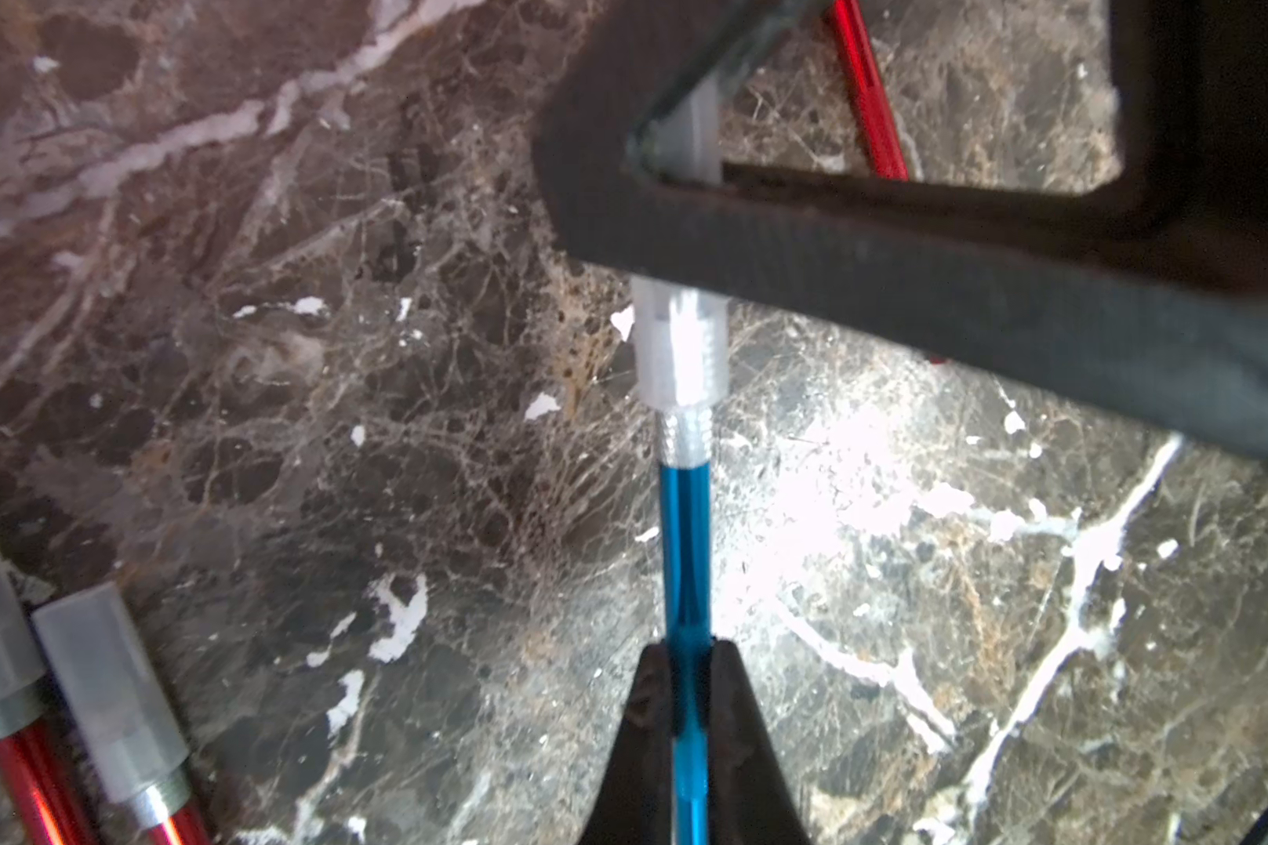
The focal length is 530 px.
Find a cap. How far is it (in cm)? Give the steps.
Location: (105, 675)
Edges: (72, 596), (152, 785)
Apparent size = √((152 − 72)² + (785 − 596)²) = 205 px
Physical size ≈ 4.1 cm
Distance = focal length × physical size / apparent size = 530 × 4.1 / 205 = 10.6 cm
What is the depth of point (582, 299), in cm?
12.7
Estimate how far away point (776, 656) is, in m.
0.14
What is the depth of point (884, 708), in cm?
14.9
